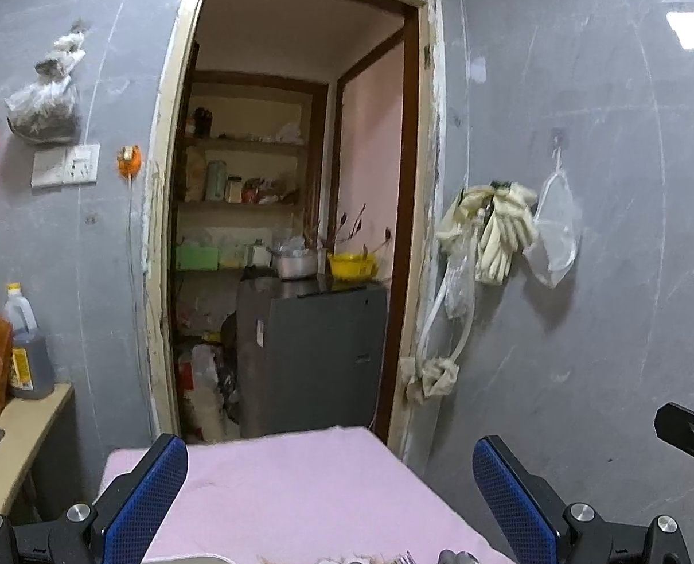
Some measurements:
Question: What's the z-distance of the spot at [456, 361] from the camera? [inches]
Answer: 40.3 in

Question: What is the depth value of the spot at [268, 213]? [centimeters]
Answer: 213.4 cm

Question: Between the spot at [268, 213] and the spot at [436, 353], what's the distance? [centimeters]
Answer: 150.1 cm

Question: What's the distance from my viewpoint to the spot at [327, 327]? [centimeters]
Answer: 131.3 cm

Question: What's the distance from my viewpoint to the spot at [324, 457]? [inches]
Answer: 20.3 in

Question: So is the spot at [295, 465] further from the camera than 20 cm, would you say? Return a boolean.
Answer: true

